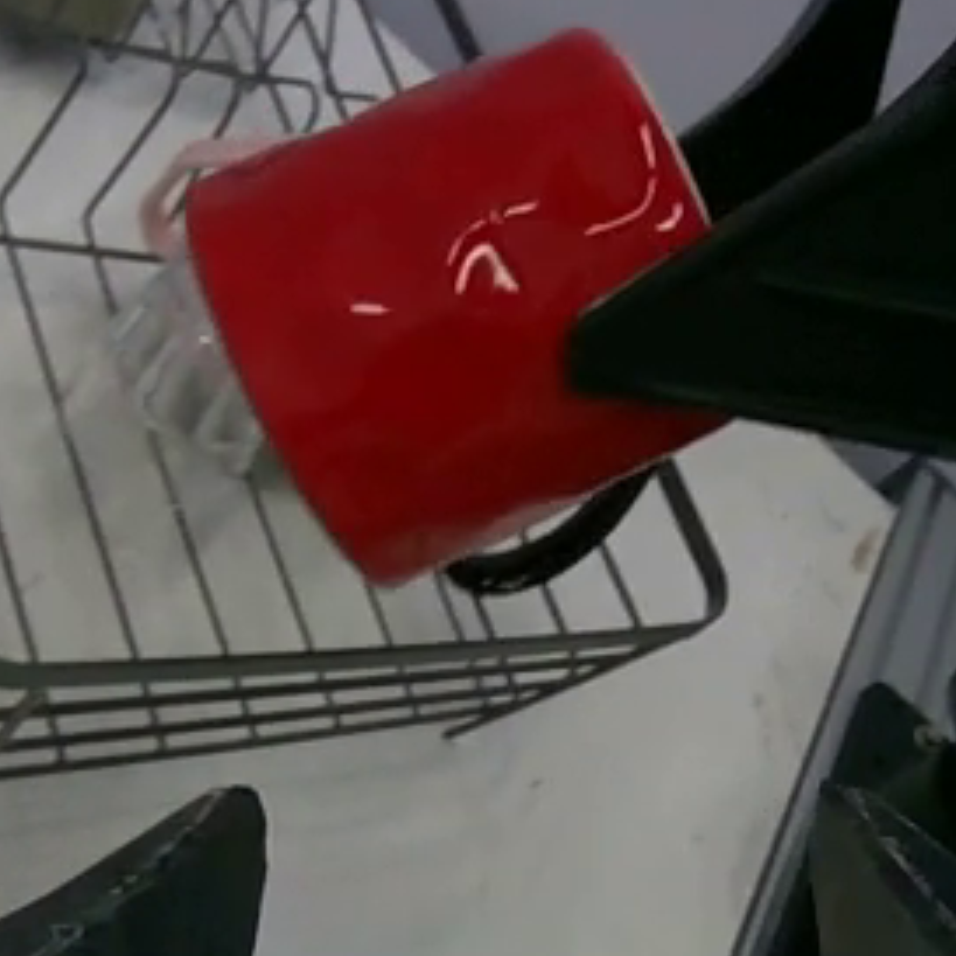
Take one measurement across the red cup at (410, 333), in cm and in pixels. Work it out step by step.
Real span ≈ 8.5 cm
Edge pixels: (248, 401), (701, 214)
Span in pixels = √((701 − 248)² + (401 − 214)²) = 490 px
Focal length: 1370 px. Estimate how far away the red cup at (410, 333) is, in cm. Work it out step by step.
Depth = focal length × real span ÷ span in pixels = 1370 × 8.5 ÷ 490 = 23.8 cm
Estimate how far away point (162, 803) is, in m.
0.412
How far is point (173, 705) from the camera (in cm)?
42.9
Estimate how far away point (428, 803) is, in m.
0.472
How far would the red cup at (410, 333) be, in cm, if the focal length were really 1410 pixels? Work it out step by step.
Depth = focal length × real span ÷ span in pixels = 1410 × 8.5 ÷ 490 = 24.5 cm
